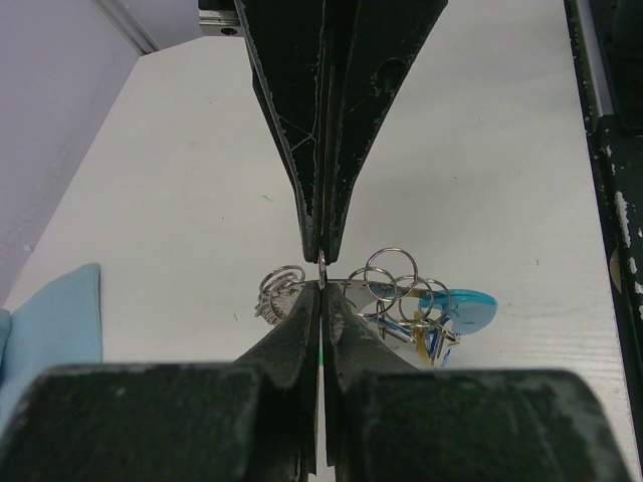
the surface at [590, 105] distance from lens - 339 mm
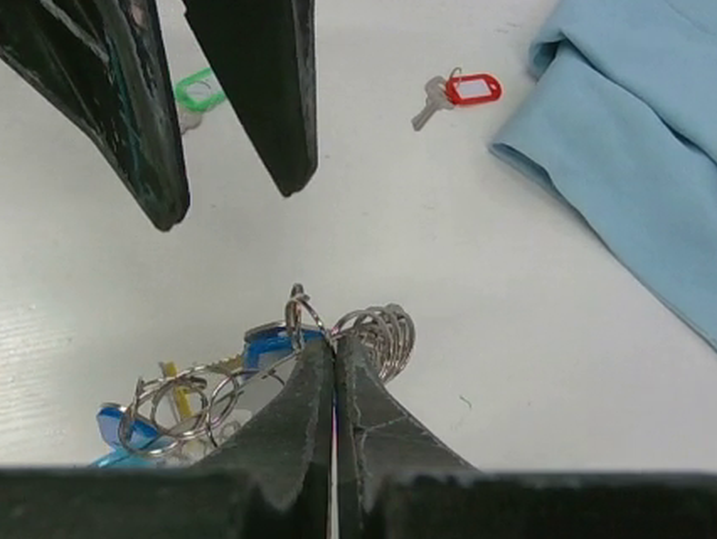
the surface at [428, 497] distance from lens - 33 mm
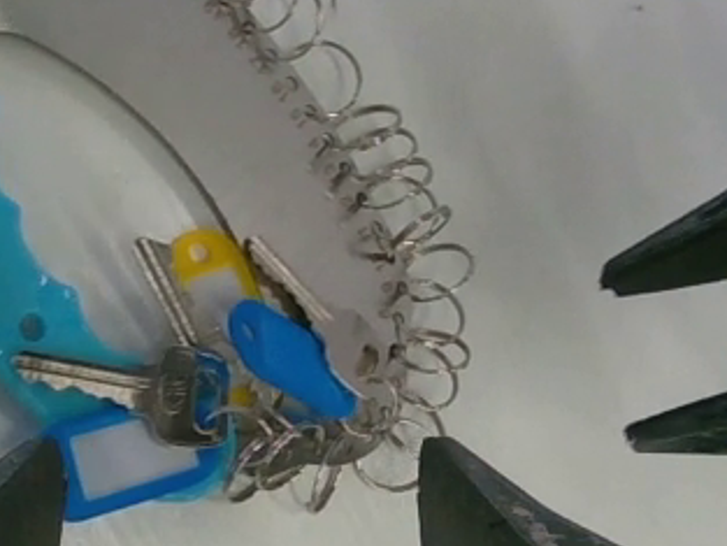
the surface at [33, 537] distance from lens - 120 mm
